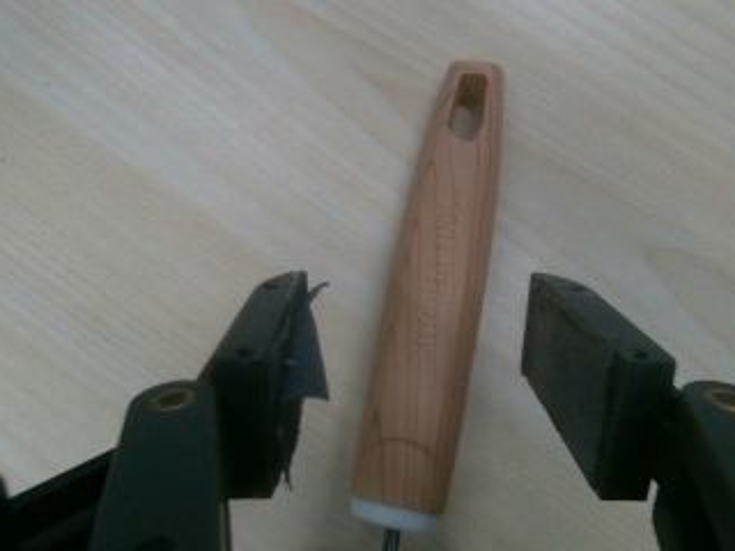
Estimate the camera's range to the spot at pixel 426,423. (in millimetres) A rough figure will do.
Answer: 120 millimetres
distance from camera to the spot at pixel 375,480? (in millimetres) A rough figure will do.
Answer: 117 millimetres
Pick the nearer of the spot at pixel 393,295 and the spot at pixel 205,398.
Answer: the spot at pixel 205,398
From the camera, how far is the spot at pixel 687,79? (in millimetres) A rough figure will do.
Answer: 161 millimetres
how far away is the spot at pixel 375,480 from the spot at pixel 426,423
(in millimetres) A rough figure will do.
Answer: 18 millimetres
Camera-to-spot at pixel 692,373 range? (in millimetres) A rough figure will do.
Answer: 145 millimetres
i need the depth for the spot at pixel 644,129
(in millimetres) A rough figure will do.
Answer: 157 millimetres
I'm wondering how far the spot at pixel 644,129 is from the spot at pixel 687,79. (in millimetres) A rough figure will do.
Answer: 24 millimetres
